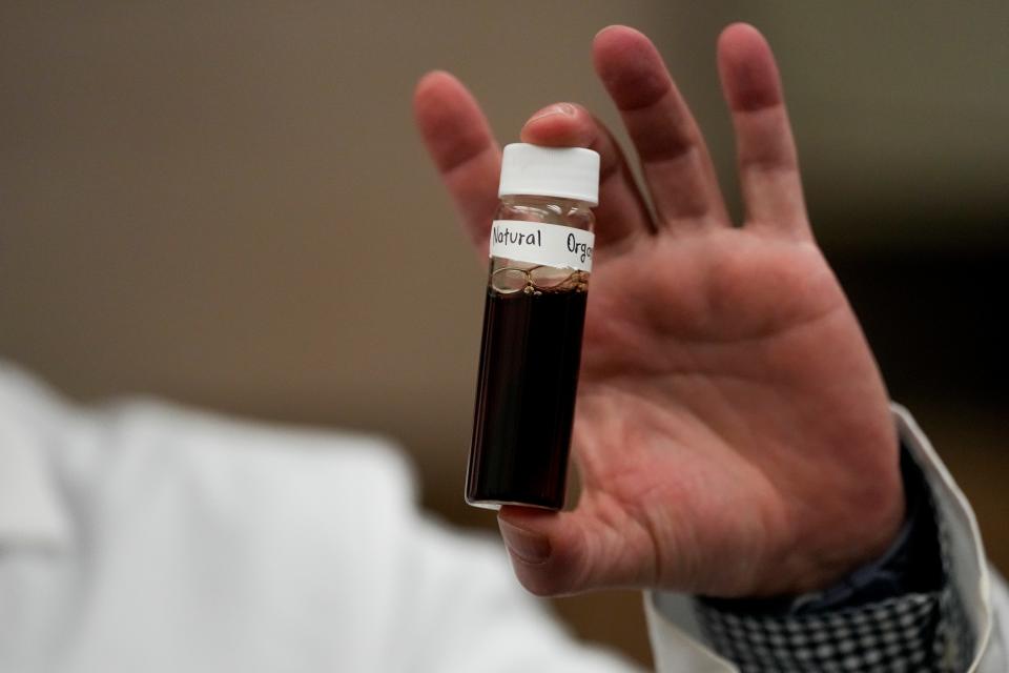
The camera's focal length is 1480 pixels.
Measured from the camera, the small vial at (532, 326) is 39 cm away.
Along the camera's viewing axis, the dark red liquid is 39 cm out.
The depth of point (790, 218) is 46 cm.
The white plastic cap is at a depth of 39 cm.
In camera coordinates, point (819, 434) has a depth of 47 cm.
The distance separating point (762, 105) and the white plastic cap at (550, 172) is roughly 10 cm.
